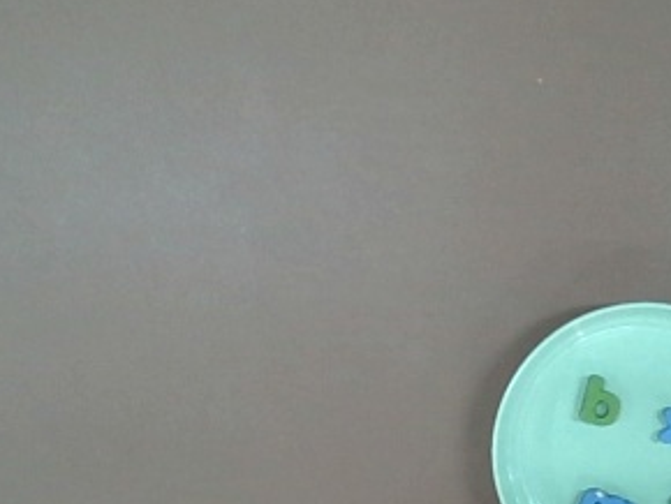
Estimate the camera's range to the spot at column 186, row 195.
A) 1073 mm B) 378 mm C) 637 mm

C) 637 mm

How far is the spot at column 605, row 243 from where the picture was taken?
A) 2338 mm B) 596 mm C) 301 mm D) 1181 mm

B) 596 mm

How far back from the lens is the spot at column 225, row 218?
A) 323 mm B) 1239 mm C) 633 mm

C) 633 mm

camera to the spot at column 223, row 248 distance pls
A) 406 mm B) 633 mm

B) 633 mm

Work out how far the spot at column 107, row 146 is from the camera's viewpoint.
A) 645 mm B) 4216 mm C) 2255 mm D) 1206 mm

A) 645 mm

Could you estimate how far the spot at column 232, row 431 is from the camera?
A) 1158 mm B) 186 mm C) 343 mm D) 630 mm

D) 630 mm

